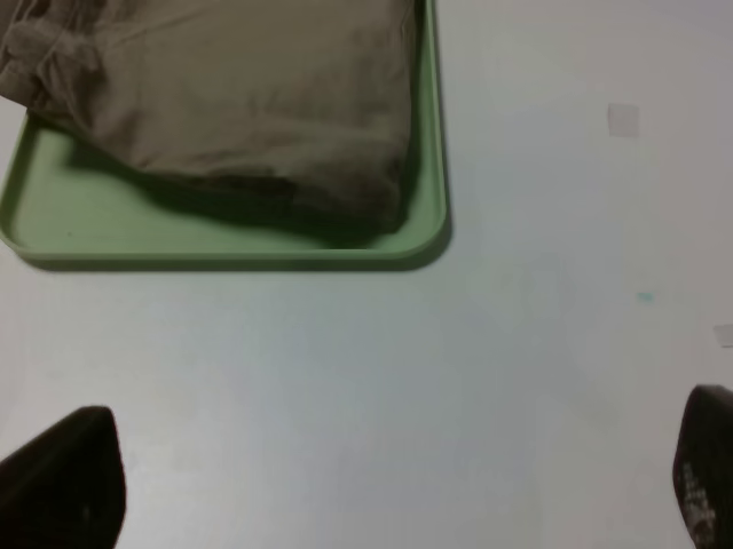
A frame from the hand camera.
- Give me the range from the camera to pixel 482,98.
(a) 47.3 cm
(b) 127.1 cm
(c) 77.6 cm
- a
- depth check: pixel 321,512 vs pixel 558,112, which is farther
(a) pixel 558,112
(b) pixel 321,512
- a
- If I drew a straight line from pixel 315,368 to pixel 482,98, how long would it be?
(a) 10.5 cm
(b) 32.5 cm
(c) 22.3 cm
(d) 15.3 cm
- c
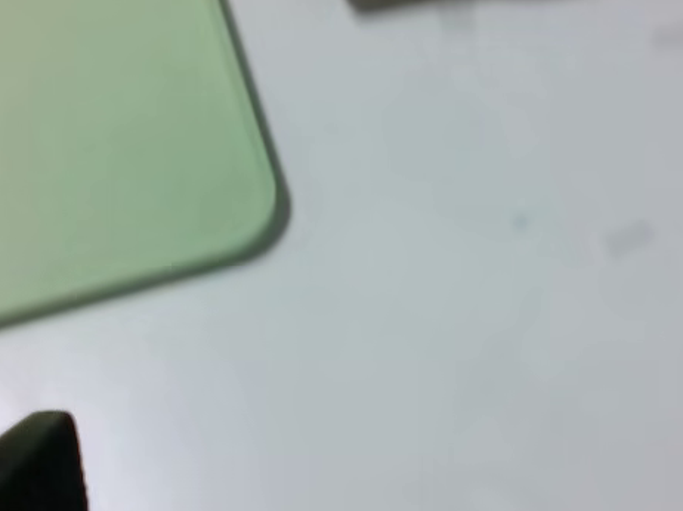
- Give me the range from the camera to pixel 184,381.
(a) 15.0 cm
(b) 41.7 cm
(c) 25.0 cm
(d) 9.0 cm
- b
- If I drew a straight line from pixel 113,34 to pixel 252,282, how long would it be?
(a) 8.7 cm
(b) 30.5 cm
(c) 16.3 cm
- c
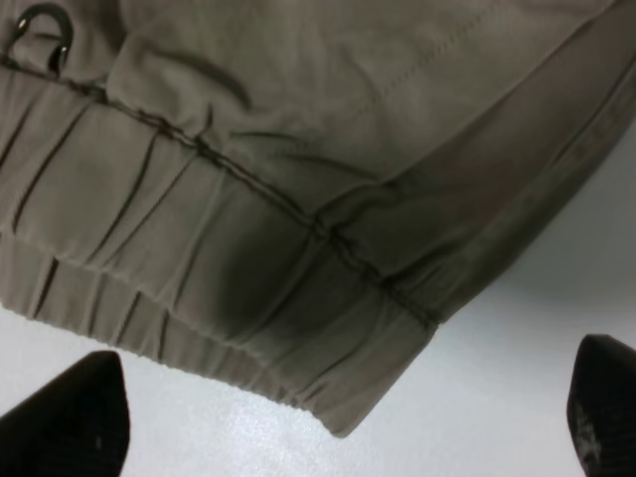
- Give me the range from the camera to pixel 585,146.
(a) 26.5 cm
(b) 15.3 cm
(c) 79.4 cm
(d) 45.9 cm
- b
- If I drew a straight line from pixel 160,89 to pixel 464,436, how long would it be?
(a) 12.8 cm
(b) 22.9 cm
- a
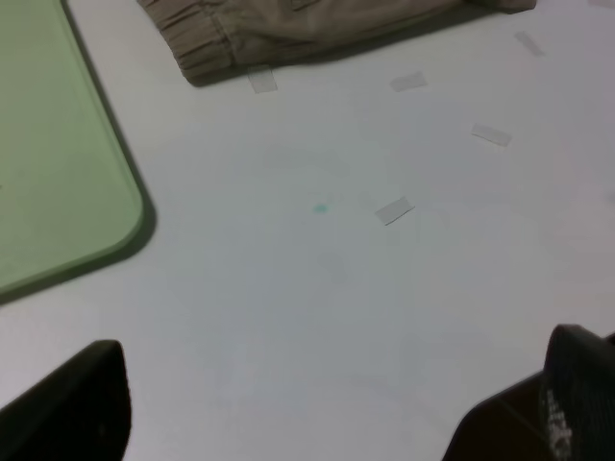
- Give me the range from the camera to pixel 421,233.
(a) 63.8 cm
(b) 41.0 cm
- b
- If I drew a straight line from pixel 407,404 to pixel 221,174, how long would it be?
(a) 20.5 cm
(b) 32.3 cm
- a
